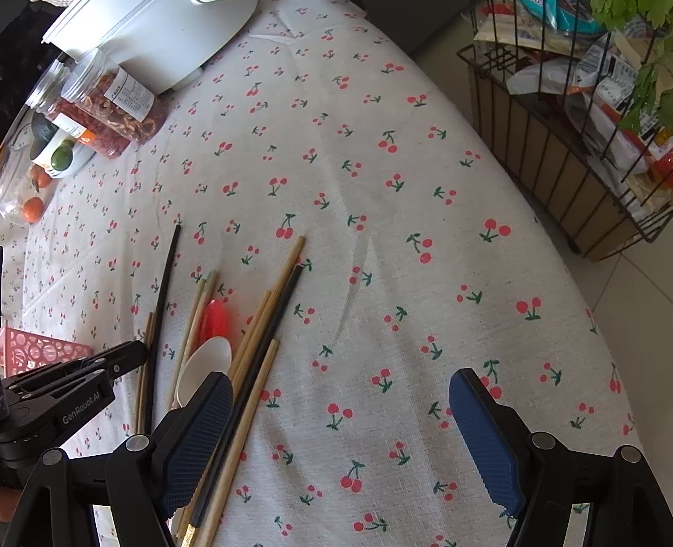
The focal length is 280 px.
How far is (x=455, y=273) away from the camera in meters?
0.17

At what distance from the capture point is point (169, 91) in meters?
0.33

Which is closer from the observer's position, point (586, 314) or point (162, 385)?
point (586, 314)

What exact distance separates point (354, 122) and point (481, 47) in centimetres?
22.6

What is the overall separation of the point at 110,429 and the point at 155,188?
0.753ft

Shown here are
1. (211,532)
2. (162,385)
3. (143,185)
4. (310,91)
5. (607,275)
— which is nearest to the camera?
(211,532)

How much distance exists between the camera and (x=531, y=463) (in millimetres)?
63

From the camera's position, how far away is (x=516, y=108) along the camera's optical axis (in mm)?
303

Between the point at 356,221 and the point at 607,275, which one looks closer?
the point at 356,221

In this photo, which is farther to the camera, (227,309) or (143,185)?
(143,185)

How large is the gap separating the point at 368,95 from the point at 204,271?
178 mm

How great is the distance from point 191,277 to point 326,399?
0.14 metres

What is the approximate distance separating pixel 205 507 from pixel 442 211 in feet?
0.82

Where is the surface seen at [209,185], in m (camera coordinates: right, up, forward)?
(-0.104, 0.072, 0.251)

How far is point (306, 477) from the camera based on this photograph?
0.16 metres

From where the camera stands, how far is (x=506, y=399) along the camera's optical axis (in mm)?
138

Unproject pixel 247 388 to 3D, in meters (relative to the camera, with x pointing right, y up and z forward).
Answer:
(-0.054, -0.069, 0.188)

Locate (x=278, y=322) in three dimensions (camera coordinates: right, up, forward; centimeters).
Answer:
(-3.5, -2.9, 19.5)

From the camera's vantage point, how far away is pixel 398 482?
144mm

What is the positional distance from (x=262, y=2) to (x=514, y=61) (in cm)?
32.0

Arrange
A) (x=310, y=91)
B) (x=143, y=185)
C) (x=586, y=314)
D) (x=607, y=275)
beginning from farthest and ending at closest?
(x=607, y=275)
(x=143, y=185)
(x=310, y=91)
(x=586, y=314)

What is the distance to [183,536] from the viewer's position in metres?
0.17

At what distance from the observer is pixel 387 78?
221mm
